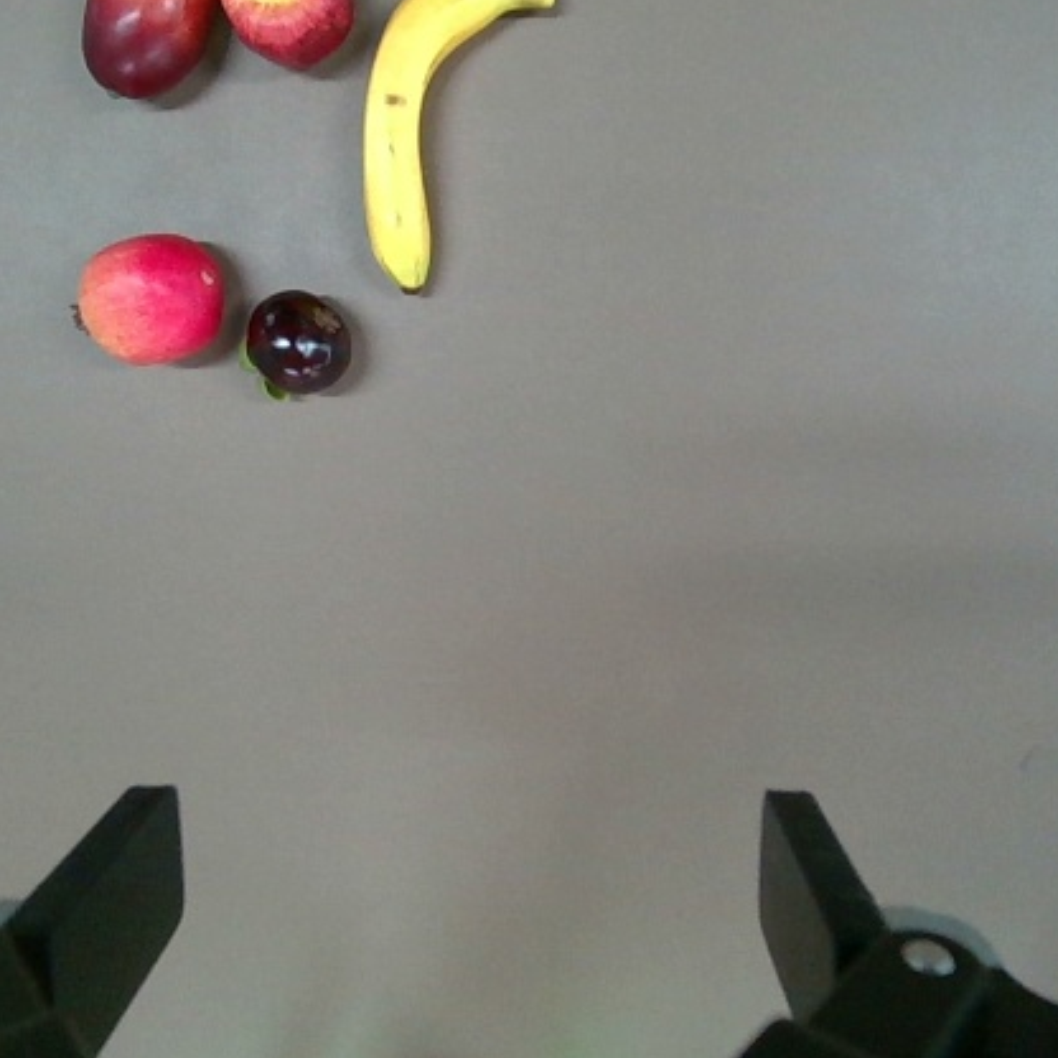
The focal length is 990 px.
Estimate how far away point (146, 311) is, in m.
0.548
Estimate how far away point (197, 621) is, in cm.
64.5
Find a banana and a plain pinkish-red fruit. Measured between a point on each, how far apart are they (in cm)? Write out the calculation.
Banana: pixel (459, 1), depth: about 54.8 cm
Plain pinkish-red fruit: pixel (153, 291), depth: about 54.6 cm
Difference across the image: about 23.5 cm
Depth difference = 54.8 - 54.6 = 0.2 cm
Distance = sqrt(difference across the image^2 + depth difference^2) = sqrt(23.5^2 + 0.2^2) = 23.5 cm
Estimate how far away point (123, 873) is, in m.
0.129
